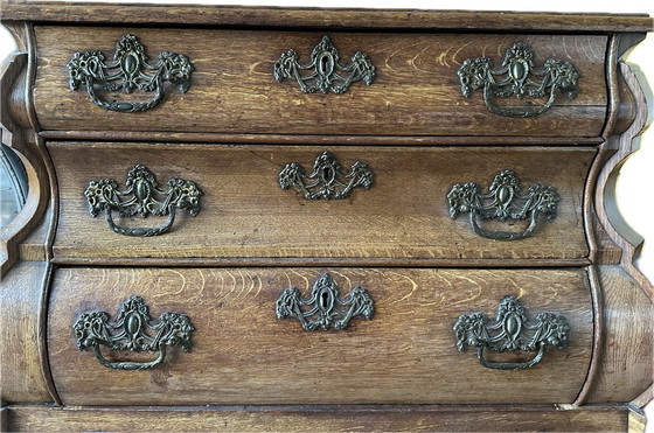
Tell me the distance between the camera and the bottom drawer seen at (319, 356). Measure in feet. Tell me briefly. About 4.2 ft.
Tell me the distance between the camera and the middle drawer seen at (319, 203). Measure in feet. Tell me briefly. About 4.1 ft.
Tell me the distance between the camera and the wooden edge trim seen at (319, 139). Measure in feet. Tell me briefly. About 4.1 ft.
Tell me the distance between the camera and the metal hardware seen at (127, 74). Measure in feet. Tell me briefly. About 4.0 ft.
Tell me the distance between the camera and the surface at (291, 162). Measure in feet. Tell me briefly. About 4.1 ft.
Tell me the distance between the camera and the surface at (534, 280). Measure in feet. Tell me briefly. About 4.2 ft.
Tell me the distance between the camera and the surface at (97, 147). Measure in feet. Answer in a sentence. The depth is 4.0 ft.
